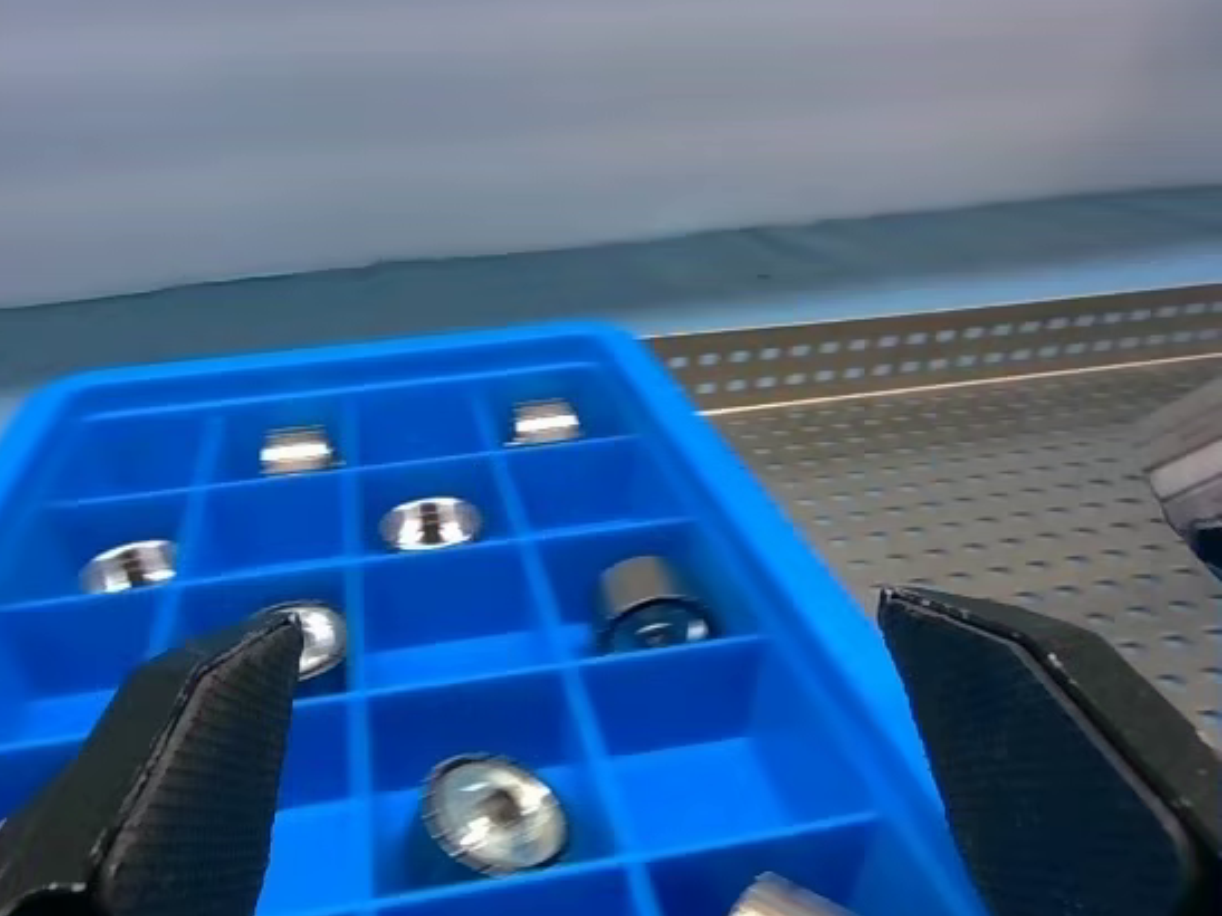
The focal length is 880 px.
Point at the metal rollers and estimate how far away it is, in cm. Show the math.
Pixel: (490, 812)
Edges: (425, 816), (566, 816)
Apparent span = 566 - 425 = 141 px
Real span: about 3.1 cm
Distance = focal length * real span / apparent span = 880 * 3.1 / 141 = 19.3 cm
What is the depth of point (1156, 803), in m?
0.06
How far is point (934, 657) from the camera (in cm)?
9.2
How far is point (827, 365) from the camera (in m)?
0.42
